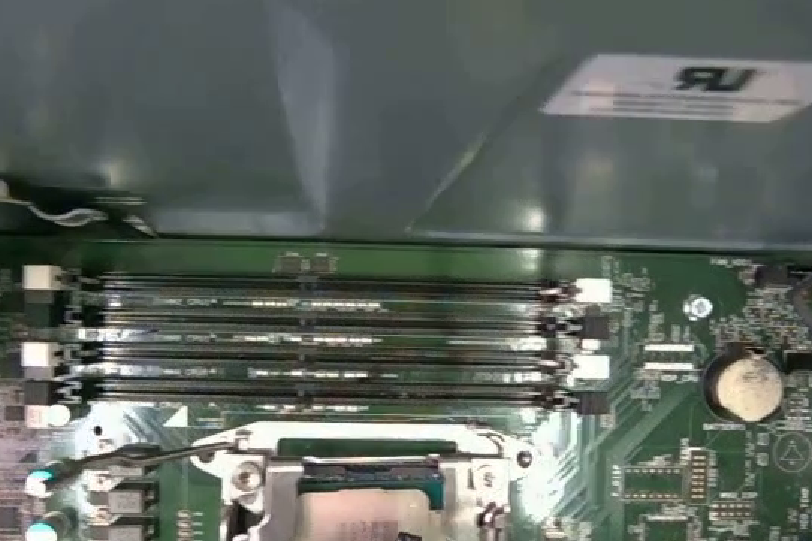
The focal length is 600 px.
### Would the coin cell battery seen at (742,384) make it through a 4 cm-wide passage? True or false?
true

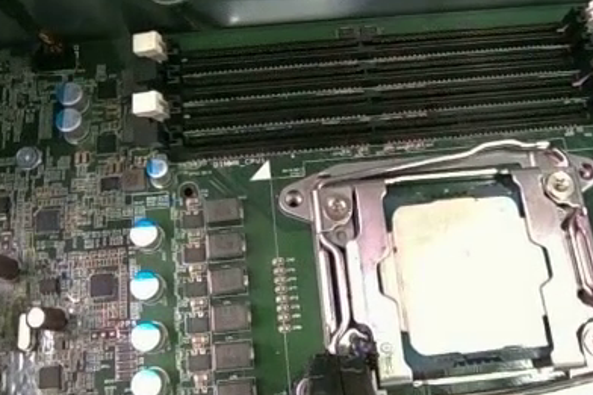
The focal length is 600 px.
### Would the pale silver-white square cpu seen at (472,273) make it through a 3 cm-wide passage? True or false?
false

